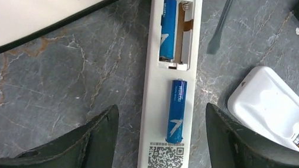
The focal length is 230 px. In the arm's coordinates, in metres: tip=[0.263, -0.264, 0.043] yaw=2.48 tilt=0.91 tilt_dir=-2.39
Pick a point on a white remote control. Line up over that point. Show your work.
White remote control: at (170, 86)
Where the gripper would land: (158, 109)
Error right in the picture ≈ 0.009 m
Error up in the picture ≈ 0.016 m
Picture right, in the arm's axes = (cos(yaw), sin(yaw)) = (cos(2.48), sin(2.48)) = (-0.789, 0.614)
Picture up, in the arm's axes = (-sin(yaw), cos(yaw)) = (-0.614, -0.789)
Move = error right * picture right + error up * picture up = 0.009 * (-0.789, 0.614) + 0.016 * (-0.614, -0.789) = (-0.017, -0.007) m
New position = tip + move = (0.263, -0.264) + (-0.017, -0.007) = (0.246, -0.271) m
Distance to move = sqrt((-0.017)^2 + (-0.007)^2) = 0.018 m
Lined up before moving (within 0.02 m)? 0.018 < 0.02, so yes
